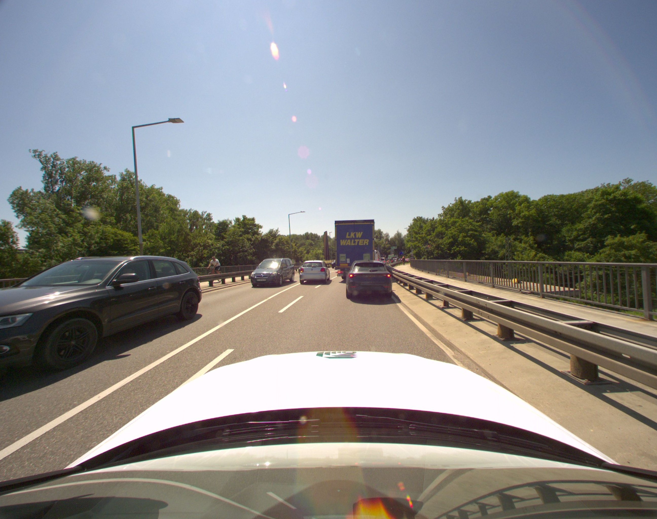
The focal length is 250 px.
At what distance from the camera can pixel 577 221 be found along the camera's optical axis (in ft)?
181

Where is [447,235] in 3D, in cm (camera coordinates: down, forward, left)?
(-433, 4800, -2231)

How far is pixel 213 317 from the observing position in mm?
6575

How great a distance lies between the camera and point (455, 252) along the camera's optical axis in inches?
1849

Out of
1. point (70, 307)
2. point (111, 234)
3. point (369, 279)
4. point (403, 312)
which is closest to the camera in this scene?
point (70, 307)

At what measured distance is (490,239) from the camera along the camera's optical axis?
50.6 m

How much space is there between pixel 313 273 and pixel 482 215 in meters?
63.4

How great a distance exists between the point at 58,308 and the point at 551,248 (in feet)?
286

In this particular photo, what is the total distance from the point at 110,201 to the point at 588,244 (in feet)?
314

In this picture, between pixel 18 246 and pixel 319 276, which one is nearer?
pixel 319 276

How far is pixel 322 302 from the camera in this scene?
839 cm

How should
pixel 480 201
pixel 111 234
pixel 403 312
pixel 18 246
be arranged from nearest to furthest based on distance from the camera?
pixel 403 312 < pixel 18 246 < pixel 111 234 < pixel 480 201

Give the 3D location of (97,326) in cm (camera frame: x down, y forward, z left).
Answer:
(110, 402, 384)

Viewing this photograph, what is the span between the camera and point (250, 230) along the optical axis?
141 feet

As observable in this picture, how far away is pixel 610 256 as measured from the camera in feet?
122

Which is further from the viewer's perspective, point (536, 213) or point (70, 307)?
point (536, 213)

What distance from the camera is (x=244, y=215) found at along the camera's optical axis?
39.3 meters

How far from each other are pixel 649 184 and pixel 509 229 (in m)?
27.0

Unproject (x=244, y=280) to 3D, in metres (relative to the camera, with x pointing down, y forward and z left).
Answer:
(1.56, 17.20, 6.17)

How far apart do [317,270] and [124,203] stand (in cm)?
6179

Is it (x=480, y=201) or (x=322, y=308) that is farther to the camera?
(x=480, y=201)

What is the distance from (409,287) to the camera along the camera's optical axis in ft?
34.9

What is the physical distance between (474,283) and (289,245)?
32482 mm
